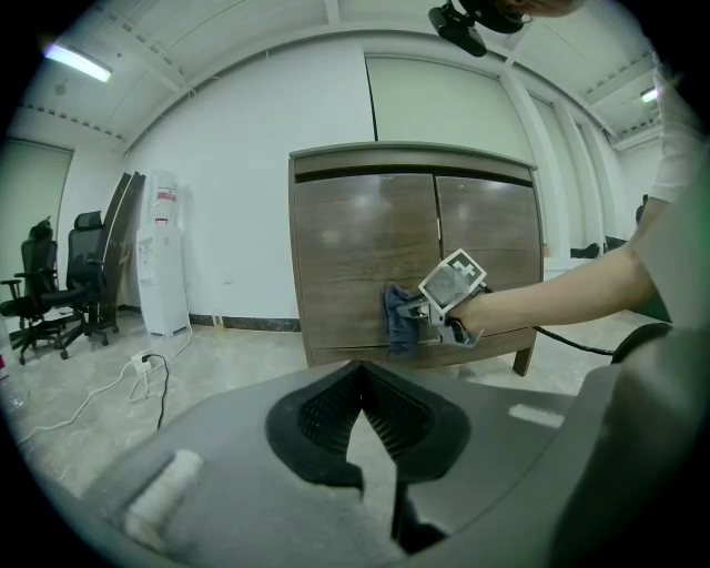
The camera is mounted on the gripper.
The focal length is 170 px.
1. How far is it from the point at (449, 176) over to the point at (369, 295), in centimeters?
About 37.3 cm
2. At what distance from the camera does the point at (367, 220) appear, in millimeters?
About 385 mm
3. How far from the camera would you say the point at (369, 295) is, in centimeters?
About 40.7 cm
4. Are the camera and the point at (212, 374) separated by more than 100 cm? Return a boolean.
False
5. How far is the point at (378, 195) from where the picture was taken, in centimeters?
About 37.7 cm
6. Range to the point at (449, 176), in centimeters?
About 35.8 cm
